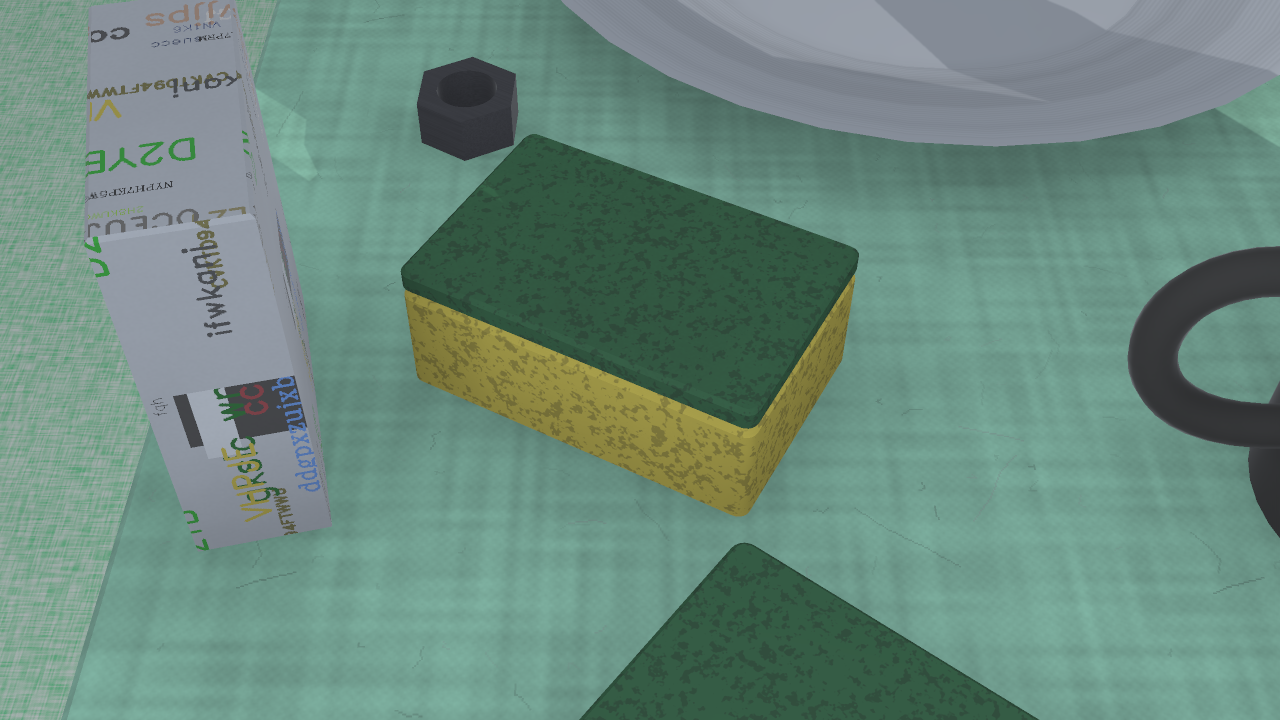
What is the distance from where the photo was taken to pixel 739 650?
0.259 m

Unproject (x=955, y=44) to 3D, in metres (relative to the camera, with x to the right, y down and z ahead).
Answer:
(0.094, -0.094, 0.432)

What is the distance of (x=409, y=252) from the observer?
375 millimetres

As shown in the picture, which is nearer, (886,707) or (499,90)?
(886,707)

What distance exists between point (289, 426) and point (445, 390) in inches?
2.23

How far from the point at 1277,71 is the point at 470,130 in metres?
0.221

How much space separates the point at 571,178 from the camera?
0.338 m

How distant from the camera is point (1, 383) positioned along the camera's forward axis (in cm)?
138.9

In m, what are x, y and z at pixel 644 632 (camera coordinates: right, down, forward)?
(0.001, 0.056, 0.298)

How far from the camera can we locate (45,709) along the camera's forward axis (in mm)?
1155

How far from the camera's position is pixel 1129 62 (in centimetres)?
41.6

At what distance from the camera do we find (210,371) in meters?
0.273

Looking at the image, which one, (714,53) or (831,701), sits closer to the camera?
(831,701)

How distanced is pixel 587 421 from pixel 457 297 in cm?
3.9

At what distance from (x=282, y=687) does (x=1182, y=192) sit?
0.265 meters

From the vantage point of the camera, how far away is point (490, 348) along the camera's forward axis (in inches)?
12.56

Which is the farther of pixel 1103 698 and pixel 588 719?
pixel 1103 698

